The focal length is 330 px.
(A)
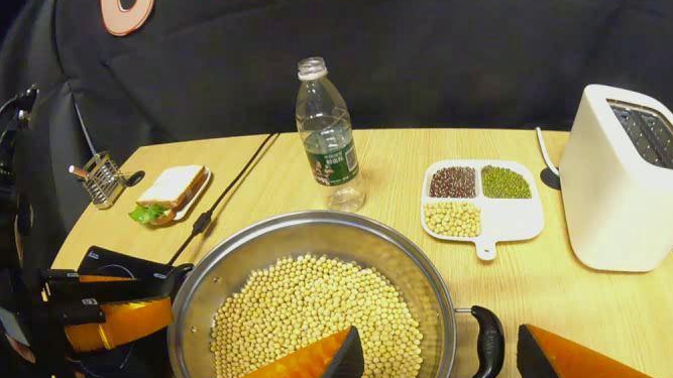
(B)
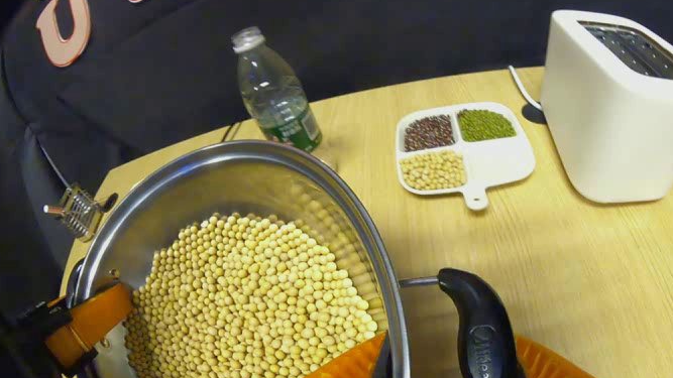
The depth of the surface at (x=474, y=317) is 10.6 cm.
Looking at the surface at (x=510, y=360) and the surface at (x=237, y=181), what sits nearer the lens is the surface at (x=510, y=360).
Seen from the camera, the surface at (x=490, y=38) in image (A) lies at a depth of 53.0 cm.
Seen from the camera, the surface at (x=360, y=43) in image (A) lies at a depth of 60.5 cm.
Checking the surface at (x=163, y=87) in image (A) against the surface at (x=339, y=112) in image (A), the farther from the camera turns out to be the surface at (x=163, y=87) in image (A).
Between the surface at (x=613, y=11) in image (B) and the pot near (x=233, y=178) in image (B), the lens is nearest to the pot near (x=233, y=178) in image (B).
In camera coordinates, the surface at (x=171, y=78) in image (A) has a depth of 74.0 cm.
